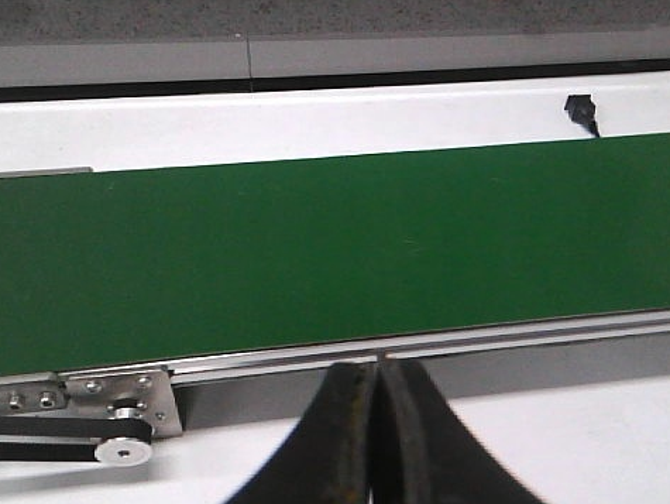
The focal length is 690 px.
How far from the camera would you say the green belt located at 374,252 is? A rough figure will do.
About 16in from the camera.
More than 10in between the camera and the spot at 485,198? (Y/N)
Y.
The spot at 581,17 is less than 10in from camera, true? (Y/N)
N.
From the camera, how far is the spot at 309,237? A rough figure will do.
Maybe 16in.
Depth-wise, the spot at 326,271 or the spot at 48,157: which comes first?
That's the spot at 326,271.
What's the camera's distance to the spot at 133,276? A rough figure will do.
Depth: 15in.
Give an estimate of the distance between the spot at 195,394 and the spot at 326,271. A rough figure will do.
I'd say 4in.
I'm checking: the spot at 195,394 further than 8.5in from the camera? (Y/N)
Y.
